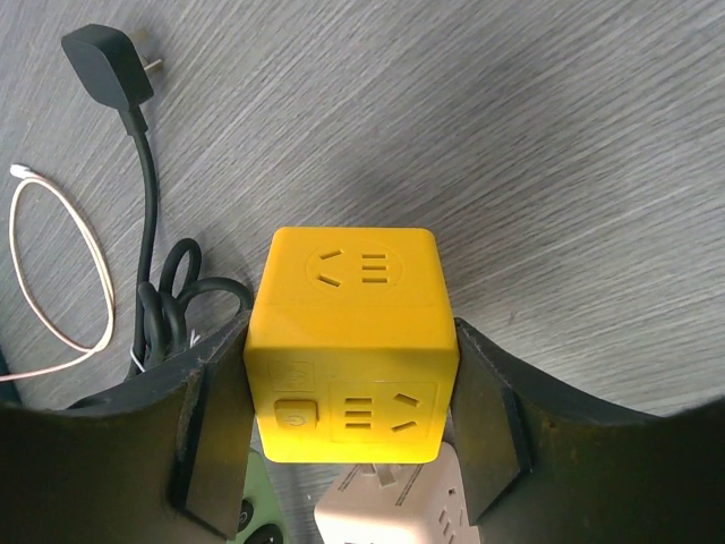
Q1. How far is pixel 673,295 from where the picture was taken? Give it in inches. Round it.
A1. 6 inches

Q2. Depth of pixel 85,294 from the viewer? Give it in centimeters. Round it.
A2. 35 centimeters

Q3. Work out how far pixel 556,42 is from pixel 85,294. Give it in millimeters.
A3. 358 millimeters

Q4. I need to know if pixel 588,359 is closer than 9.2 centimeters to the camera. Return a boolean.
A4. false

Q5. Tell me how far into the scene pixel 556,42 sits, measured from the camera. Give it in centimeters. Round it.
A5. 15 centimeters

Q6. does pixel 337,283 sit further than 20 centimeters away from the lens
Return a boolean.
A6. false

